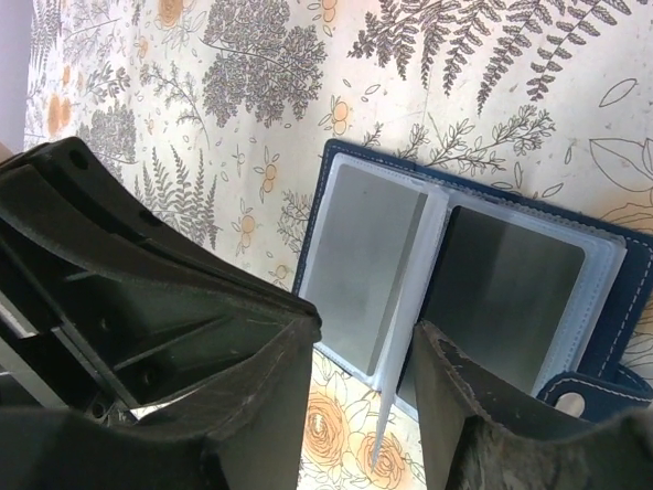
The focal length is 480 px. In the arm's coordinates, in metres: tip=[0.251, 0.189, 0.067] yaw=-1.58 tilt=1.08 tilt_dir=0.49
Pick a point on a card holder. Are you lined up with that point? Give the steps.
Card holder: at (436, 248)
Where the gripper would land if lowered vertically: (451, 316)
Gap right in the picture ≈ -0.006 m
Gap up in the picture ≈ 0.027 m
Picture right, in the arm's axes = (cos(yaw), sin(yaw)) = (cos(-1.58), sin(-1.58)) = (-0.009, -1.000)
Picture up, in the arm's axes = (-sin(yaw), cos(yaw)) = (1.000, -0.009)
Move = gap right × picture right + gap up × picture up = -0.006 × (-0.009, -1.000) + 0.027 × (1.000, -0.009) = (0.027, 0.006) m
New position = tip + move = (0.251, 0.189) + (0.027, 0.006) = (0.278, 0.195) m
Length of the move = √(0.027² + 0.006²) = 0.028 m
Lined up (within 0.02 m)? 0.028 ≥ 0.02, so no
